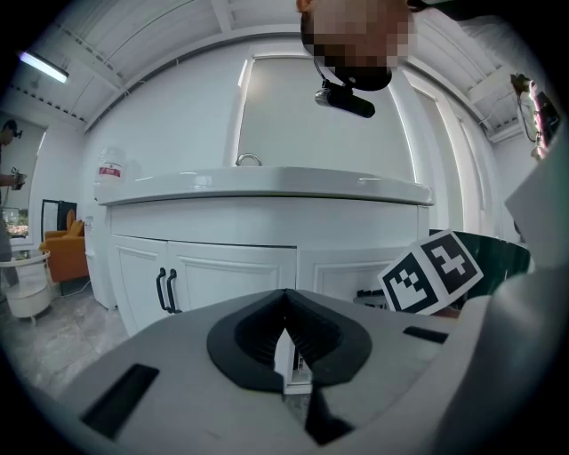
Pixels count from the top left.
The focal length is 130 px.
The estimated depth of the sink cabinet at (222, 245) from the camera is 24 cm.
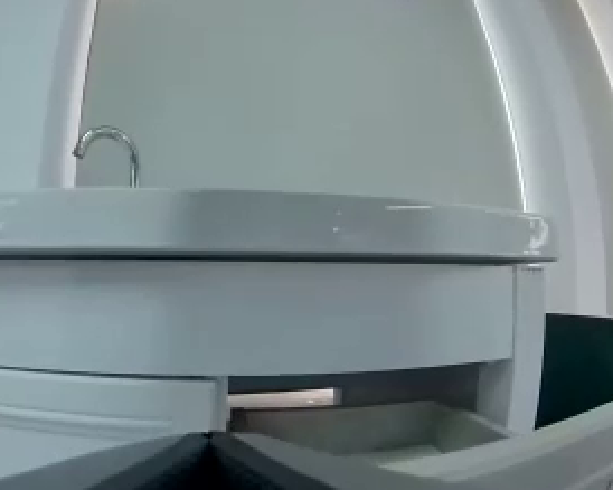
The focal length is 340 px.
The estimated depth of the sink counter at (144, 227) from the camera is 22 cm.
